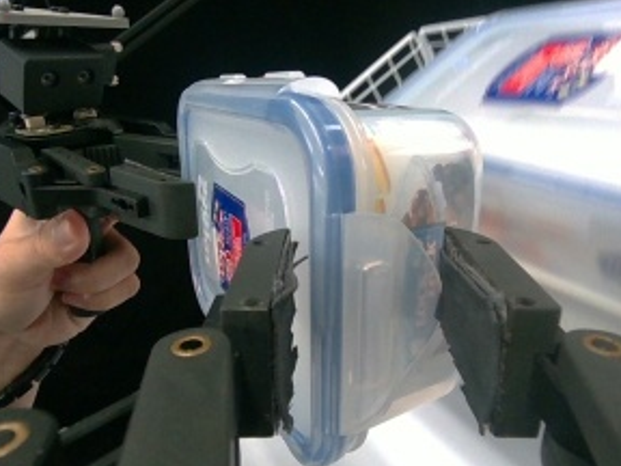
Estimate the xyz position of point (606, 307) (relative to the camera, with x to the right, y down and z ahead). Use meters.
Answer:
(0.116, 0.029, 0.178)

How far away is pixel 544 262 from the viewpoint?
0.19m

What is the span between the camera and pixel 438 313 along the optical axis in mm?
105

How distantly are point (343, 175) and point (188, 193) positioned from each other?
0.11 m

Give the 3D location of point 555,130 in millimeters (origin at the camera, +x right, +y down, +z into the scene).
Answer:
(91, -38, 172)

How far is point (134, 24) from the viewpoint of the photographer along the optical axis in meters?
1.02

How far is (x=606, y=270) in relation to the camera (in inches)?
6.27

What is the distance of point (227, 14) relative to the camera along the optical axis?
109.4cm

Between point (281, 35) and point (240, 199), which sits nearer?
point (240, 199)

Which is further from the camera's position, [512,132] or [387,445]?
[387,445]

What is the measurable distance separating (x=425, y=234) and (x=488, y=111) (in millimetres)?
129

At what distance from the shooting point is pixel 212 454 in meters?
0.05

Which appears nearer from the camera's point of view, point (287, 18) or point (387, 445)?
point (387, 445)

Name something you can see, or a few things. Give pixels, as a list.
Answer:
- container (302,177)

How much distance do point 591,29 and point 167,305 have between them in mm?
1326

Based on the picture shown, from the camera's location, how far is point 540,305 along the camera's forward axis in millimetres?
69

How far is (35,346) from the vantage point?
290 mm
